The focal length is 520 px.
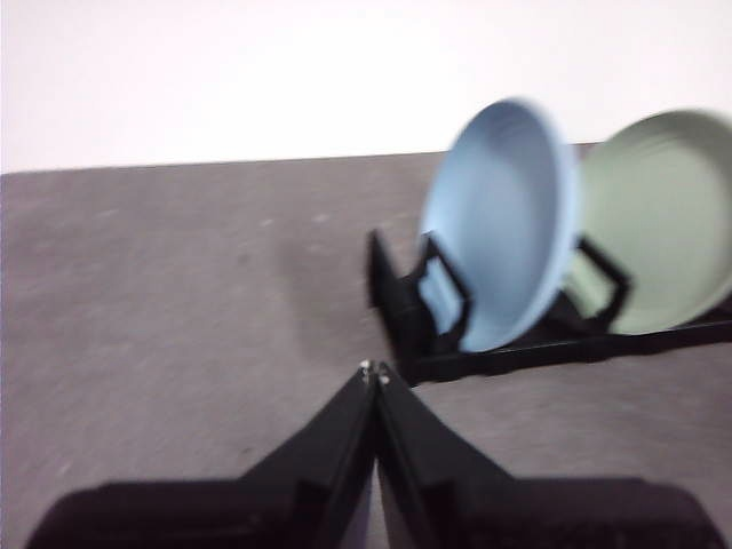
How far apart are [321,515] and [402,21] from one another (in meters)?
0.749

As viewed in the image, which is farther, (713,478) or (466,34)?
(466,34)

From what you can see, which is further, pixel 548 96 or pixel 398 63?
pixel 548 96

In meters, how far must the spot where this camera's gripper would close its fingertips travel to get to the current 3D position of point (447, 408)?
0.268

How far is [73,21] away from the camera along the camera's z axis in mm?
636

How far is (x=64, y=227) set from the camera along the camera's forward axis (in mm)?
592

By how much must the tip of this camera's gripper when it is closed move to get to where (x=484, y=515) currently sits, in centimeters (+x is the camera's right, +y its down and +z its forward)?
(1.1, -0.3, -8.0)

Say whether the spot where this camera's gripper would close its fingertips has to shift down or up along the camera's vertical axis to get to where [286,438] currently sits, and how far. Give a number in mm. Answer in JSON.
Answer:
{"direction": "down", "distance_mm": 86}

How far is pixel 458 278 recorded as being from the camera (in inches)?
15.50

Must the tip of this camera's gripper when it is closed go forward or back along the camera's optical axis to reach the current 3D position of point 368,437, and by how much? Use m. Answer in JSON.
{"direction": "back", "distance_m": 0.023}

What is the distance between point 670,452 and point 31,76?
797mm

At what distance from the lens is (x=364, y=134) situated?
790 millimetres

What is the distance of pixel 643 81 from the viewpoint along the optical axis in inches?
32.66

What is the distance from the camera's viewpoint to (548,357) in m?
0.421

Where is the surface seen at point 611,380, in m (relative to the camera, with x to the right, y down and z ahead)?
(0.187, 0.083, 0.414)

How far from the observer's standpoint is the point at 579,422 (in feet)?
1.235

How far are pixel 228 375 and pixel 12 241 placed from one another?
1.110 ft

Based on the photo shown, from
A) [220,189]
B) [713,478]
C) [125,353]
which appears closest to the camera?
[713,478]

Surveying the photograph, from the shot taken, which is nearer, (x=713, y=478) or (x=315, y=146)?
(x=713, y=478)

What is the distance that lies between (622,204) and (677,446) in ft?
0.749

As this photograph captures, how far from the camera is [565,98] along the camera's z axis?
820 millimetres

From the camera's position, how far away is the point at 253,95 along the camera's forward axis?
72.8cm

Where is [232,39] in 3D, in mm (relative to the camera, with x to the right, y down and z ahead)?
(-186, -309, 684)

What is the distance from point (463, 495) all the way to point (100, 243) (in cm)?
60.1

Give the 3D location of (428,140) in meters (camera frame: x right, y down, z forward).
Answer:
(0.084, -0.212, 0.815)

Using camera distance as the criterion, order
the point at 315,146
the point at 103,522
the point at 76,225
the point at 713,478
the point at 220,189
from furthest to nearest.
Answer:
the point at 315,146 > the point at 220,189 > the point at 76,225 > the point at 713,478 > the point at 103,522

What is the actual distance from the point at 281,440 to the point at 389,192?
0.414m
